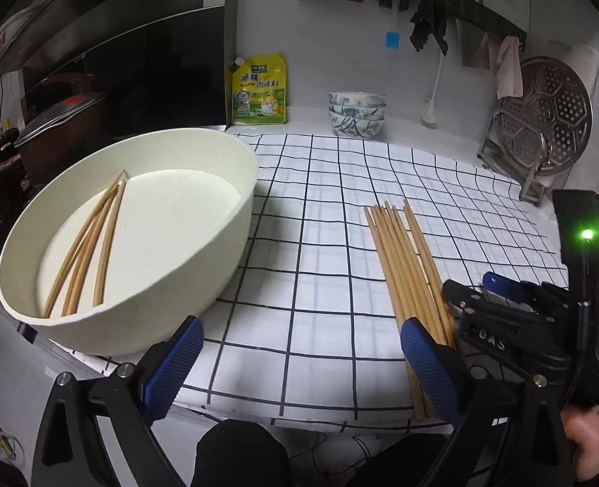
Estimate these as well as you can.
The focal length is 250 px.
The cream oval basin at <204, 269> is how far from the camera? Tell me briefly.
Around 141 millimeters.
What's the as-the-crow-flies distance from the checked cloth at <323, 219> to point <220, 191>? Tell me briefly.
Straight line: 122 millimeters.
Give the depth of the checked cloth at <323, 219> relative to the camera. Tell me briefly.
Approximately 282 millimeters.
